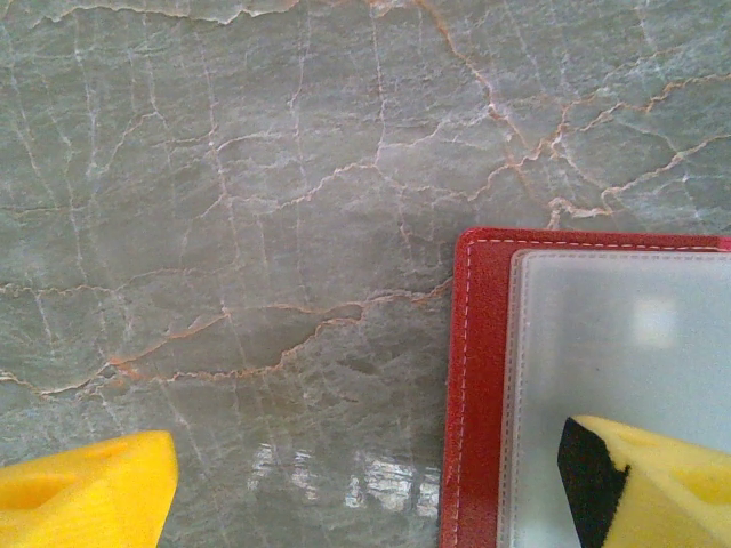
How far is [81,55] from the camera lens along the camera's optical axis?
123 mm

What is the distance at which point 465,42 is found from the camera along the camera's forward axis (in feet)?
0.361

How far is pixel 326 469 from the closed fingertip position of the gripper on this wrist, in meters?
0.033

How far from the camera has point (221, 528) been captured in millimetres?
125

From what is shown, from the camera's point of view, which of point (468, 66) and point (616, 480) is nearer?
point (616, 480)

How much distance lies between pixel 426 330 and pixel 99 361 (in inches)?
3.64

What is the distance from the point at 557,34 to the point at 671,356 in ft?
0.262

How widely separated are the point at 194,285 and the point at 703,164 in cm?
13.0

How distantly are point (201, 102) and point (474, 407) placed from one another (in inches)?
4.18

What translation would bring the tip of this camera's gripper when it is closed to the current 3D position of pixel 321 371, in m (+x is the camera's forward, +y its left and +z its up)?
(0.025, 0.011, 0.009)

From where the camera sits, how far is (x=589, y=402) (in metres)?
0.107

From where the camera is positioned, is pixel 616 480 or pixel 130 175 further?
pixel 130 175

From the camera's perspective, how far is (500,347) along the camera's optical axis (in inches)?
4.31

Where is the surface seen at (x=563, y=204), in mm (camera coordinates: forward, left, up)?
(109, -50, 17)

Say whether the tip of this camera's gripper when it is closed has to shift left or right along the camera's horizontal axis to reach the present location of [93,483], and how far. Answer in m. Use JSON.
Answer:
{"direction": "left", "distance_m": 0.042}

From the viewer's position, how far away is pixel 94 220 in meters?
0.125

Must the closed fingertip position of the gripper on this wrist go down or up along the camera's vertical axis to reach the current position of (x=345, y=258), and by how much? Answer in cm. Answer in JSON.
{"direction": "up", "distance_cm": 3.9}

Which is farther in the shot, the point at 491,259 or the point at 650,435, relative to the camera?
the point at 491,259

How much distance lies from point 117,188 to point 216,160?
0.030 metres

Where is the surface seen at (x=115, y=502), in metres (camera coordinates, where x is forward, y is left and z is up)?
(0.074, 0.040, -0.038)

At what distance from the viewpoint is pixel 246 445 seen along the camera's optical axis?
0.402 ft

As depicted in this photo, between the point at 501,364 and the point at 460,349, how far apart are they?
11mm

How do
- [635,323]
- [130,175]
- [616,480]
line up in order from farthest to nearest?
[130,175], [635,323], [616,480]

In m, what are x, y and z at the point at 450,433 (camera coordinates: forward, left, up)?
(0.113, -0.023, -0.040)

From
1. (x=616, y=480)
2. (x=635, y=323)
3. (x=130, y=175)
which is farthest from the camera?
(x=130, y=175)

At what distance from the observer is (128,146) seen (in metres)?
0.123

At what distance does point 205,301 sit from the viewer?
0.122m
